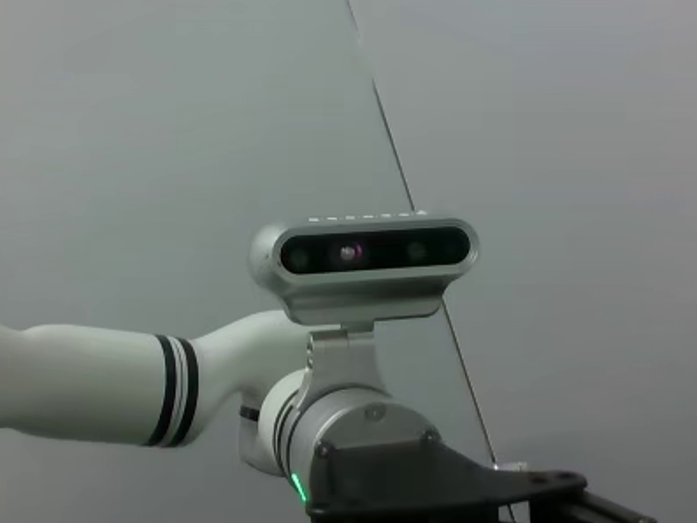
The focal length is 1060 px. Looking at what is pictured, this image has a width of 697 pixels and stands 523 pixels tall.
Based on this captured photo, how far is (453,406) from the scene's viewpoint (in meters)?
0.744

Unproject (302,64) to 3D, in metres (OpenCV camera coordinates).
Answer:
(-0.032, -0.138, 0.741)

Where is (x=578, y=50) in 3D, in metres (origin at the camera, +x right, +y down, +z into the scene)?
(0.160, -0.147, 0.753)

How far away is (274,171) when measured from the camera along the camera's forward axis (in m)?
0.741

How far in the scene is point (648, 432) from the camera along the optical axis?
74.5 cm

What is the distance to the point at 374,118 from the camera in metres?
0.746

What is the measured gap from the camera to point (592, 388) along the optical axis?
2.450 ft

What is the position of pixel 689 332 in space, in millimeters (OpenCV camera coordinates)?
(235, 49, 750)

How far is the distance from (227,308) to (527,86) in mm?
261

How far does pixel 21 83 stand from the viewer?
727mm

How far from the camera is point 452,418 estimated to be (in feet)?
2.439

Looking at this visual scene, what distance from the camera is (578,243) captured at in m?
0.751

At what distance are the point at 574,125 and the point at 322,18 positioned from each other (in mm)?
191

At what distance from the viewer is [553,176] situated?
2.467 ft

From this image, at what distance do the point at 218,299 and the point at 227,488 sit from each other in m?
0.132

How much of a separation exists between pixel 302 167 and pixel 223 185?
0.057 m

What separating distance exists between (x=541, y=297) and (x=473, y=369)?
6.9 centimetres

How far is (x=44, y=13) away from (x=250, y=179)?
18.0cm
